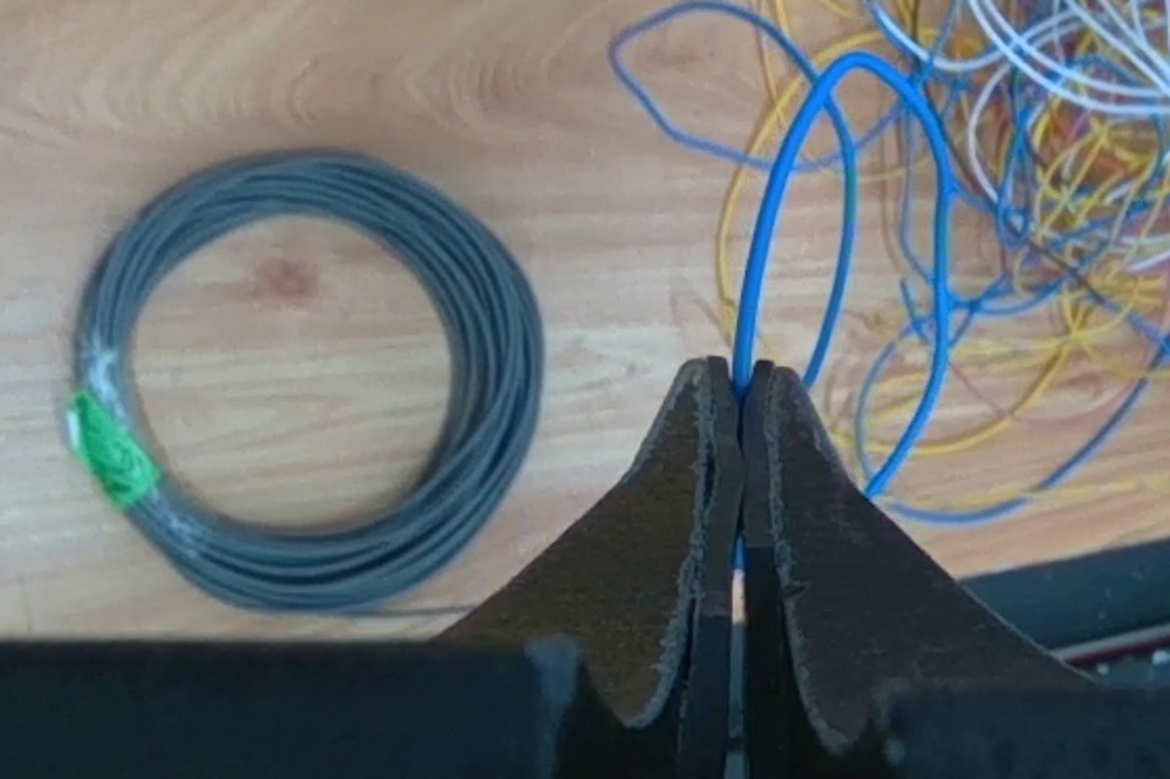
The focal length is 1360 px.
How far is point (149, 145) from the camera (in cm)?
35.4
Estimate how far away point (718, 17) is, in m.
0.41
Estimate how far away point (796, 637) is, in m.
0.08
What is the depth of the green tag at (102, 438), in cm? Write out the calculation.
Physical size ≈ 3.0 cm
Endpoints: (74, 398), (144, 497)
Size in pixels = √((144 − 74)² + (497 − 398)²) = 121 px
Depth = focal length × physical size ÷ size in pixels = 1360 × 3.0 ÷ 121 = 33.7 cm
